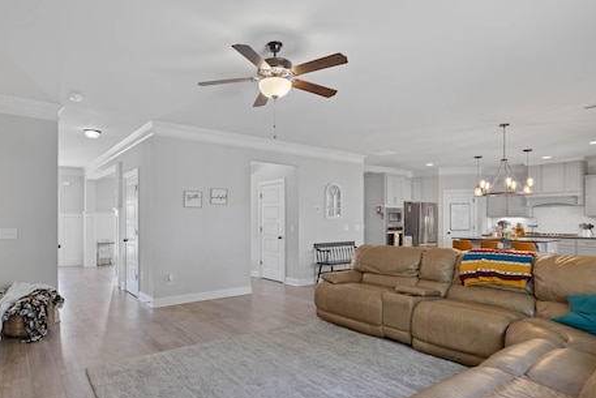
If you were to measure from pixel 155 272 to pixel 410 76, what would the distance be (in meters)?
4.06

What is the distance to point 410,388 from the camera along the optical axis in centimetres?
271

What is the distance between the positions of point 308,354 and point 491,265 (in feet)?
6.44

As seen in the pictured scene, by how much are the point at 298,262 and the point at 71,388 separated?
4.81 metres

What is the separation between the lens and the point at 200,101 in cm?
431

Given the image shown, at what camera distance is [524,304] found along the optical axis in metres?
3.32

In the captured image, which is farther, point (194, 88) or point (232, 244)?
point (232, 244)

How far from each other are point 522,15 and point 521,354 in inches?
89.1

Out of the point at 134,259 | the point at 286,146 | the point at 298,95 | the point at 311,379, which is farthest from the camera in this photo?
the point at 286,146

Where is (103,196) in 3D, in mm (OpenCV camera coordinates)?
(-5410, -60, 9638)

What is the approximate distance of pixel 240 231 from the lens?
19.9ft

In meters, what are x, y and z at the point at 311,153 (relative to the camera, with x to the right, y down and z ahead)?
(0.22, -0.87, 7.26)

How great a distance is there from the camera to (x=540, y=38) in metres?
3.13

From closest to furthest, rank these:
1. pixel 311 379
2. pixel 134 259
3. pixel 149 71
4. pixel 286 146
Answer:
pixel 311 379
pixel 149 71
pixel 134 259
pixel 286 146

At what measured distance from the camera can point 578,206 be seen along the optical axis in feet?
29.1

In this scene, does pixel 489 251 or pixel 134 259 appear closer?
pixel 489 251

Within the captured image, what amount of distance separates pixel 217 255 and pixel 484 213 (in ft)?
25.0

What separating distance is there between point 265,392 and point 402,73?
3.12 m

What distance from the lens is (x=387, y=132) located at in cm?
615

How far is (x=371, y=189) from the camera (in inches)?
397

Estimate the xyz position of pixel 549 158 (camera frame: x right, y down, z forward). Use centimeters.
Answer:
(562, -86, 887)

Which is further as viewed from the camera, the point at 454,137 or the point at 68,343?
the point at 454,137

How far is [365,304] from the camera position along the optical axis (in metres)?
3.90
